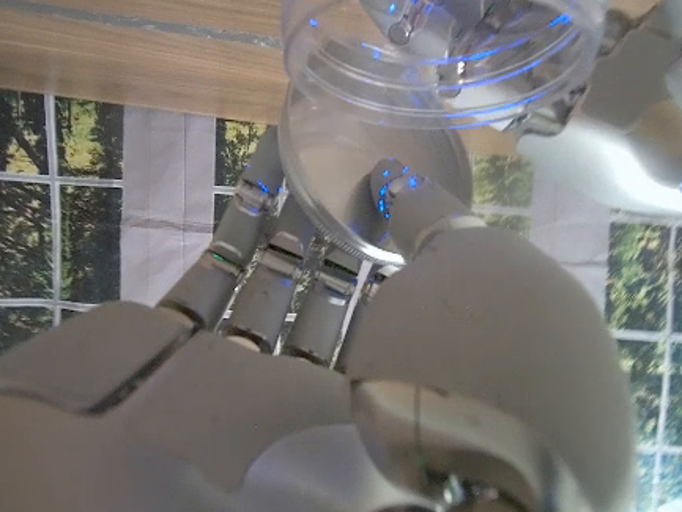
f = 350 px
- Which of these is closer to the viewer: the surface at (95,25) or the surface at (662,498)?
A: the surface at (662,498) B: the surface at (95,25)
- B
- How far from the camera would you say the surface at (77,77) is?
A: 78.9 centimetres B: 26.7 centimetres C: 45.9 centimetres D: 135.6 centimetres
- C
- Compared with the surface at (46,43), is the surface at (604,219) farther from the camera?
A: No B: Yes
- B
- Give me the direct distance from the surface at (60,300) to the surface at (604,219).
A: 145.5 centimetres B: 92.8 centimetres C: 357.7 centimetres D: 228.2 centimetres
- B
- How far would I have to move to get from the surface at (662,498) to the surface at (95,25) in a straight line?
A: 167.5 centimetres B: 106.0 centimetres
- B
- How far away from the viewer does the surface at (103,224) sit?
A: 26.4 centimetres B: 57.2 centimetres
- B
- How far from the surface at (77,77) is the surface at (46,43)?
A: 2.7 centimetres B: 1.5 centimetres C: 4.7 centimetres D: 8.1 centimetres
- D
